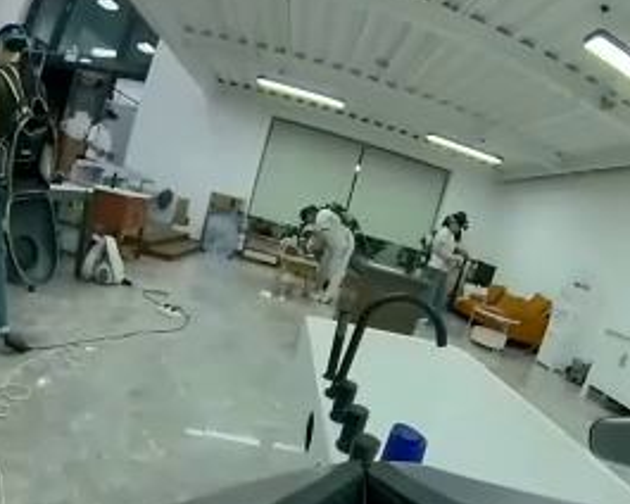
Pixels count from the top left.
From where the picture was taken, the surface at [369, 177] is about 5.19 m away.
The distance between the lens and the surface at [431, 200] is 5.23 m.
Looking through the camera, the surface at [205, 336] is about 2.47 m away.
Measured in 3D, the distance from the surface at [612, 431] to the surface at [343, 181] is 5.26 m.
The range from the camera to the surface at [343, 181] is 5.27 m.
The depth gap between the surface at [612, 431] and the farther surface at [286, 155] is 5.12 m.
